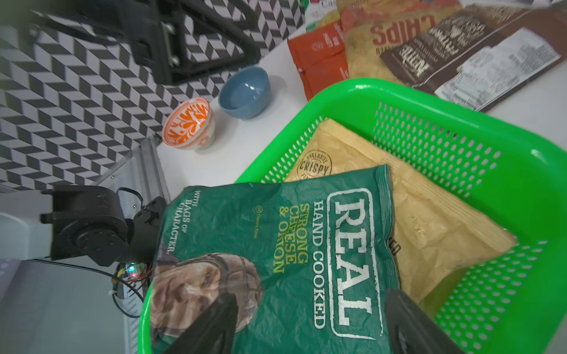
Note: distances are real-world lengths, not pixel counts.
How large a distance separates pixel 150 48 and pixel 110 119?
1.455 ft

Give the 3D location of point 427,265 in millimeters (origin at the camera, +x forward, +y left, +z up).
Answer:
(169, -111, -64)

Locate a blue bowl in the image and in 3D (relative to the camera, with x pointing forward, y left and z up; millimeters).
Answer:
(245, 91), at (455, 118, 201)

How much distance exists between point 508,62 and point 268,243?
39.9 centimetres

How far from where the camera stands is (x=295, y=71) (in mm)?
441

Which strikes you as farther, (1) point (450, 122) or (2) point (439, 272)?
(1) point (450, 122)

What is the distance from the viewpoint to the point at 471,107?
273 mm

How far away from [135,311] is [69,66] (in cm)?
44.0

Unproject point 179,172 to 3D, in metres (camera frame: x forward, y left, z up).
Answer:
(0.431, 0.257, 0.025)

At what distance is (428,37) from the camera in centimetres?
31.9

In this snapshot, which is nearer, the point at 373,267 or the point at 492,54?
the point at 373,267

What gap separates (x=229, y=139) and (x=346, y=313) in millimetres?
364

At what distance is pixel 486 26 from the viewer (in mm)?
302

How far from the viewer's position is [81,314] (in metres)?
0.354

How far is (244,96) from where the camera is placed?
45.3 cm

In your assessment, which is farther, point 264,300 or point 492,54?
point 492,54

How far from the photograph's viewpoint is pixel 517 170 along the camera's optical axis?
0.168 m

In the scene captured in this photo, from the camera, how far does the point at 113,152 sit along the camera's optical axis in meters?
0.506
